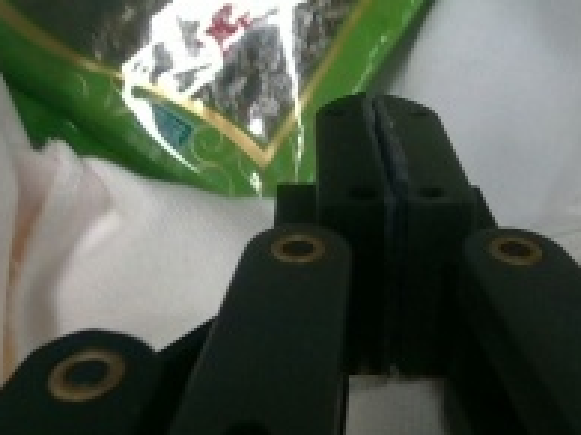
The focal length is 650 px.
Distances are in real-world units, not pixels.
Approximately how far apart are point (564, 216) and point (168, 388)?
0.08m

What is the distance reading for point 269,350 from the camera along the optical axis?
0.207 feet

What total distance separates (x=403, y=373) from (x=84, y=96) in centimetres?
10.4

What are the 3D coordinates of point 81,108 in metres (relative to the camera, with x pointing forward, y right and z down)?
(0.154, -0.049, -0.026)

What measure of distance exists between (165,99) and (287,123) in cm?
3.0

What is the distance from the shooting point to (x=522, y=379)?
0.203 ft

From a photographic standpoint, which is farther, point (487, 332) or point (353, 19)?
point (353, 19)

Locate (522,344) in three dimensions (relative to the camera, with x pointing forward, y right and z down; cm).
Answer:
(6.3, 2.3, 1.2)

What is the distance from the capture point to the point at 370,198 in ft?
0.29

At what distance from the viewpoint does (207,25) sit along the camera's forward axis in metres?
0.16

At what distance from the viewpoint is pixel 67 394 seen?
2.41 inches

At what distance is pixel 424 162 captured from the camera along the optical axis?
0.09 metres

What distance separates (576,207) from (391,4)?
7.0cm

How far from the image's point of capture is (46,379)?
0.206ft

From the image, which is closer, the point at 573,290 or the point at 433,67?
the point at 573,290

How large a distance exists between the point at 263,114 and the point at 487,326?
0.313 feet

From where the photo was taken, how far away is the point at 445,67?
5.72 inches

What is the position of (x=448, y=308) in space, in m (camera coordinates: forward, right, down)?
(0.085, 0.021, 0.012)

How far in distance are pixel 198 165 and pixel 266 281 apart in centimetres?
8.4

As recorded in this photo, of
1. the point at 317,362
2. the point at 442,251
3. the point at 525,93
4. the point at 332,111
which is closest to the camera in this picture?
the point at 317,362

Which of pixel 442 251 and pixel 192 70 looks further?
pixel 192 70

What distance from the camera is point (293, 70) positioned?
0.508ft

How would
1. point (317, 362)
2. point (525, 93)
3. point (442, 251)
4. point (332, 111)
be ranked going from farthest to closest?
point (525, 93)
point (332, 111)
point (442, 251)
point (317, 362)
